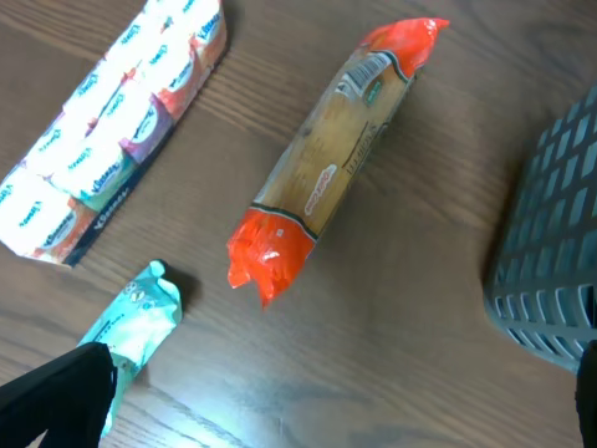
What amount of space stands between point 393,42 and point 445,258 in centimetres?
20.5

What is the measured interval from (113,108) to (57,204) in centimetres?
8.7

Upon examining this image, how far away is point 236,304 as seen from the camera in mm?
361

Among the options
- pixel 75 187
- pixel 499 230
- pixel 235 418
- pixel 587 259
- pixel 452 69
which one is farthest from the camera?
pixel 452 69

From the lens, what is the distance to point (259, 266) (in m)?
0.307

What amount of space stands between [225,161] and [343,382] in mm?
230

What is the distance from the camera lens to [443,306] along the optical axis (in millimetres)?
371

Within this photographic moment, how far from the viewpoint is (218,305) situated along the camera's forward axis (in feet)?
1.181

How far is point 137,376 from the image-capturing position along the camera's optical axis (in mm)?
345

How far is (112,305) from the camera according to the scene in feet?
1.066

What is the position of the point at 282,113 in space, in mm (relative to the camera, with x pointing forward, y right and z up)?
(404, -15, 110)

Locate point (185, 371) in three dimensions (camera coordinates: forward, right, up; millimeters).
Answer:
(347, -96, -126)

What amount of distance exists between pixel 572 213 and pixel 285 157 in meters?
0.221

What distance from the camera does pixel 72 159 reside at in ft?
1.016

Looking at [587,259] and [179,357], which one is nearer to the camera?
[587,259]

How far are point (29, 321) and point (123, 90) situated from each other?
21.3 cm

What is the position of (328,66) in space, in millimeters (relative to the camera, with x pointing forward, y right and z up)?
(419, 32, 164)

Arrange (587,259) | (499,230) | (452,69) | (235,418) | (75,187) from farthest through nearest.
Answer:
(452,69) → (499,230) → (235,418) → (75,187) → (587,259)

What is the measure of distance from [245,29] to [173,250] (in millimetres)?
242

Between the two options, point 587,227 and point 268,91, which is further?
point 268,91

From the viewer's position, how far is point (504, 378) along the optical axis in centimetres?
36.0

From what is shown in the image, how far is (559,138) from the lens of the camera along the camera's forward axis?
1.063 feet

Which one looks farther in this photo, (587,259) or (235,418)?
(235,418)
